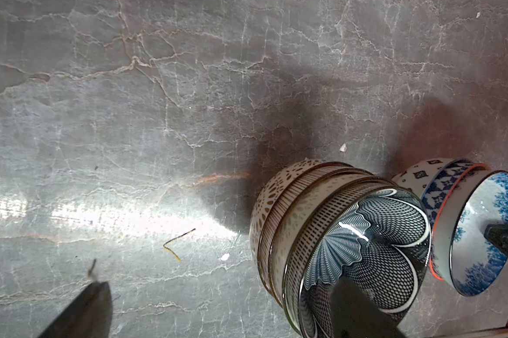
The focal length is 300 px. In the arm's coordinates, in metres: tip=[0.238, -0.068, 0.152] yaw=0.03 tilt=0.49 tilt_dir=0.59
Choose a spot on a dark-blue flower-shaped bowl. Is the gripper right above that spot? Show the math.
Dark-blue flower-shaped bowl: at (379, 231)
Where the gripper would land: (141, 160)
Error right in the image: about 0.164 m
Error up in the image: about -0.054 m
Image right, in the arm's axes = (cos(yaw), sin(yaw)) = (cos(0.03), sin(0.03)) = (1.000, 0.030)
Image up, in the arm's axes = (-sin(yaw), cos(yaw)) = (-0.030, 1.000)
Move = error right * image right + error up * image up = 0.164 * (1.000, 0.030) + (-0.054) * (-0.030, 1.000) = (0.166, -0.049) m
Goal = tip + move = (0.238, -0.068) + (0.166, -0.049) = (0.404, -0.117) m
Distance to move = sqrt(0.166^2 + (-0.049)^2) = 0.173 m
Lined up (within 0.02 m)? 0.173 >= 0.02, so no
